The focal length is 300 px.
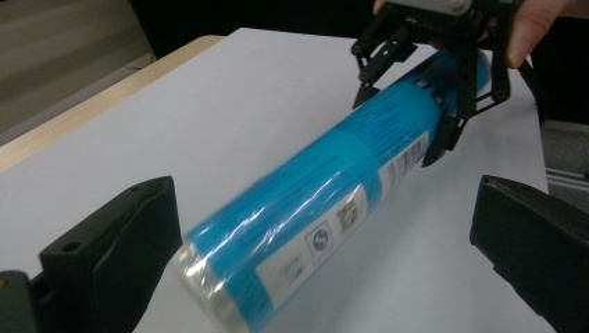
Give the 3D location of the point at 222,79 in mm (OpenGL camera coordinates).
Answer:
(-104, 128, -445)

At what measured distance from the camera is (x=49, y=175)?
30.8 centimetres

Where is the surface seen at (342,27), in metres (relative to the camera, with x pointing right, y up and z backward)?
(0.137, 0.388, -0.835)

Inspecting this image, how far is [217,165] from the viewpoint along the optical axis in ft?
0.992

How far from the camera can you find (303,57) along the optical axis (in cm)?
48.3

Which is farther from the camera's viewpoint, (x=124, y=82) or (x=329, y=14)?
(x=329, y=14)

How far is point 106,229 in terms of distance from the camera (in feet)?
0.204

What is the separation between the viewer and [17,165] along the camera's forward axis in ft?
1.069

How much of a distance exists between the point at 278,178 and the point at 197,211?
0.129 m

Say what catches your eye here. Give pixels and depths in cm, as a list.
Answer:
- tube [306,201]: 15.1 cm

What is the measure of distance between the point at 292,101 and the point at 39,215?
0.933 feet

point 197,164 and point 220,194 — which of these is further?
point 197,164

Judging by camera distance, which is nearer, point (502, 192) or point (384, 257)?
point (502, 192)

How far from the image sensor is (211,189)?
277 millimetres

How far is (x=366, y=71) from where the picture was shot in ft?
0.772

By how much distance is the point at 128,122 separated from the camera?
37.5cm

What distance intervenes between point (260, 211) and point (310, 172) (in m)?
0.035

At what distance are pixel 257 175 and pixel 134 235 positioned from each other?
0.717 ft
